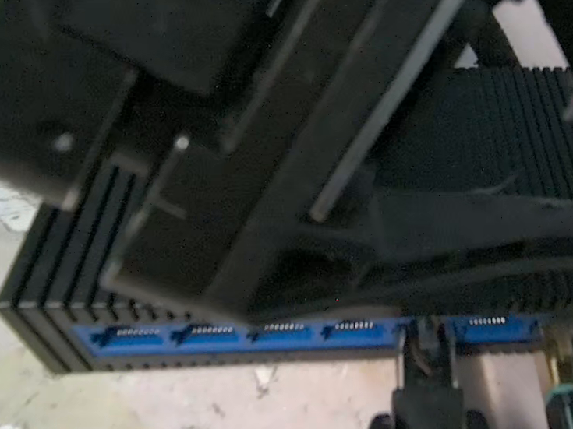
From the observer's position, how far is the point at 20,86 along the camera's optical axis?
5.8 cm

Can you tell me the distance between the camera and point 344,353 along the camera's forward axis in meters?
0.123

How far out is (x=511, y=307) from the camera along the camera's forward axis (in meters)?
0.100

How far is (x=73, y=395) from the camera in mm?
129

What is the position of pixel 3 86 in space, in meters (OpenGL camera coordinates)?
(-0.026, 0.012, -0.058)

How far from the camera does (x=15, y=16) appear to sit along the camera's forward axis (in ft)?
0.181

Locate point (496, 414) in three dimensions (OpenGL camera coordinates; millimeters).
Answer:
(45, -41, -112)

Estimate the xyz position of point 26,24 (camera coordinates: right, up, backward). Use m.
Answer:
(-0.024, 0.017, -0.055)

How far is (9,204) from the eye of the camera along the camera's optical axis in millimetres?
159

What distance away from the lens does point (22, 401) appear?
0.130m

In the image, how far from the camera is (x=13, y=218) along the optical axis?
15.6 cm

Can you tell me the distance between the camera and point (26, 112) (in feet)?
0.194
